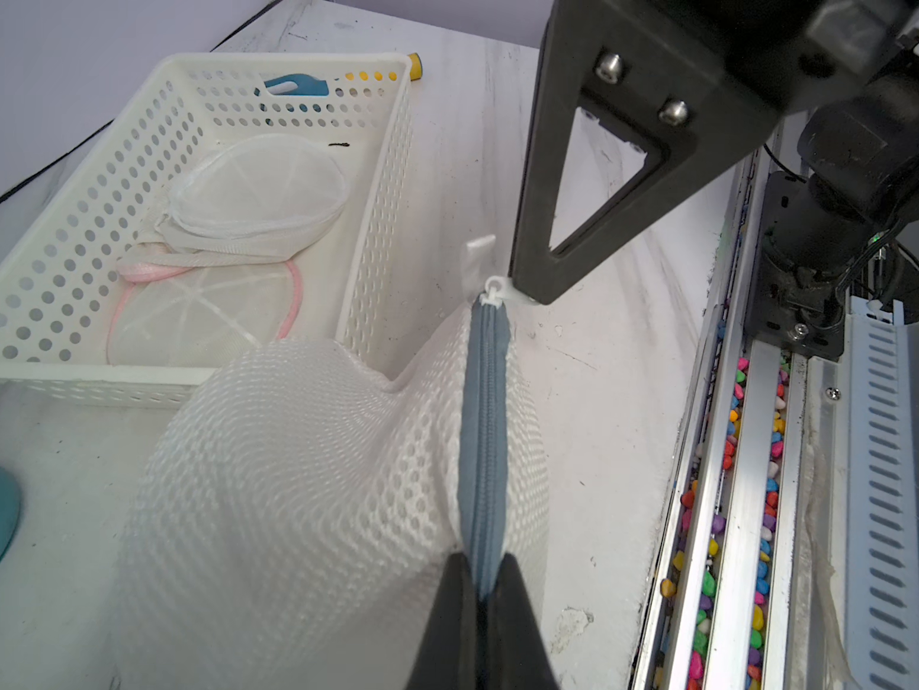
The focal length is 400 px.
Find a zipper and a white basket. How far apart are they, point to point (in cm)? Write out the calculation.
Zipper: at (483, 457), depth ≈ 9.0 cm
White basket: at (29, 332), depth ≈ 28.9 cm
Difference in the image plane ≈ 33.4 cm
Depth difference = 28.9 − 9.0 = 19.9 cm
Straight-line distance = √(difference in the image plane² + depth difference²) = √(33.4² + 19.9²) = 38.9 cm
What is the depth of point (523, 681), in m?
0.060
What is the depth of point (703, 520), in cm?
27.4
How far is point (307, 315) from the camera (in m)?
0.354
